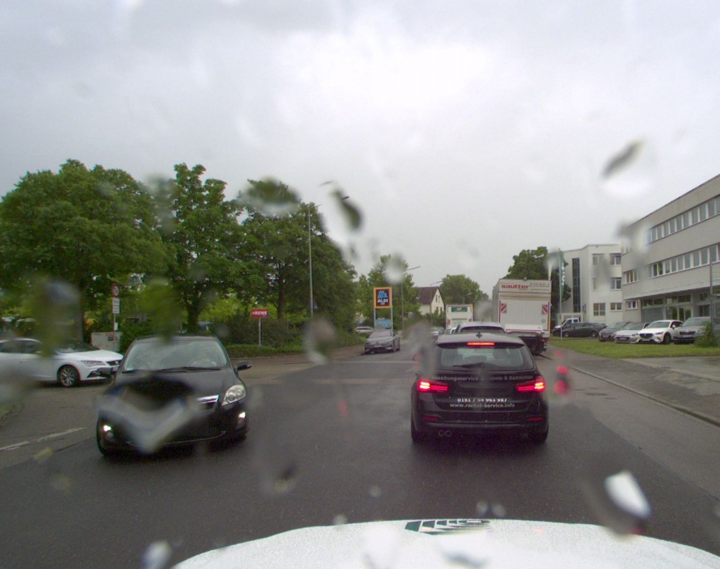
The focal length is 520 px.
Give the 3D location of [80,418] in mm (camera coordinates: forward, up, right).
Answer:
(10281, -2471, -5017)

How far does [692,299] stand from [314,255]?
32777 mm

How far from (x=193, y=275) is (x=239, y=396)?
20570 mm

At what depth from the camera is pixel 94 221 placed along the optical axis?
2176 centimetres

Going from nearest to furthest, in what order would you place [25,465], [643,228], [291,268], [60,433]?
[25,465]
[60,433]
[291,268]
[643,228]

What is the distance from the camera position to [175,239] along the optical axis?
2976 centimetres

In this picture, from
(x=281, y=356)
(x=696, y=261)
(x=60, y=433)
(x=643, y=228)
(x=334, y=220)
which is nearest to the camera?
(x=60, y=433)

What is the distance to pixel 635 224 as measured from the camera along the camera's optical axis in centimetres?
5443

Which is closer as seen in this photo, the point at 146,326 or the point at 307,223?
the point at 146,326

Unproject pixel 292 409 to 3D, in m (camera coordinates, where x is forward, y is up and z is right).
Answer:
(9.90, -2.34, -1.19)

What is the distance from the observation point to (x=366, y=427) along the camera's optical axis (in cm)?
766

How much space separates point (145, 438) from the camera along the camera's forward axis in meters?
6.64

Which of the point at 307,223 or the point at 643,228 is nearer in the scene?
the point at 307,223

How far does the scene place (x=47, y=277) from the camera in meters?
26.3

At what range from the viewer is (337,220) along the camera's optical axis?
3438cm

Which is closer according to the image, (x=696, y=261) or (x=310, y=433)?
(x=310, y=433)

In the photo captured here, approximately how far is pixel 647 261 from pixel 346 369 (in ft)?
148

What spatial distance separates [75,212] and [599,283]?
224 feet

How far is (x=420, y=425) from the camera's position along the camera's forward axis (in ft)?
19.3

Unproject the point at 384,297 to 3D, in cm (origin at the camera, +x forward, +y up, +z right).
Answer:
(6290, -169, 338)

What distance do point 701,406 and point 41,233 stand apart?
22.7m

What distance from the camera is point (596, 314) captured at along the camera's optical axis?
7171 centimetres

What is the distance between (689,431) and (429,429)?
420 centimetres
